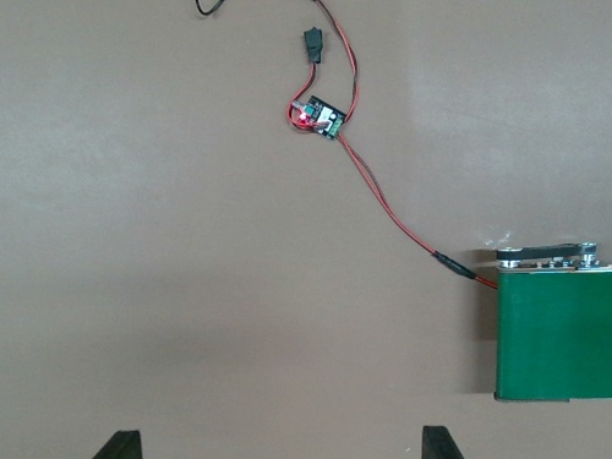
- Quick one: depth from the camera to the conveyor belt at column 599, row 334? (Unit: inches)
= 20.3
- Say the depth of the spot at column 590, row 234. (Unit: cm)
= 57.5
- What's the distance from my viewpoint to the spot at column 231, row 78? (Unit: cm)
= 59.3
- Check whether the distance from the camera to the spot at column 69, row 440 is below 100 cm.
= yes
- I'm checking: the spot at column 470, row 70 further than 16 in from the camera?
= yes
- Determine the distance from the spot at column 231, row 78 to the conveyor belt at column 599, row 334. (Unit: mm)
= 522
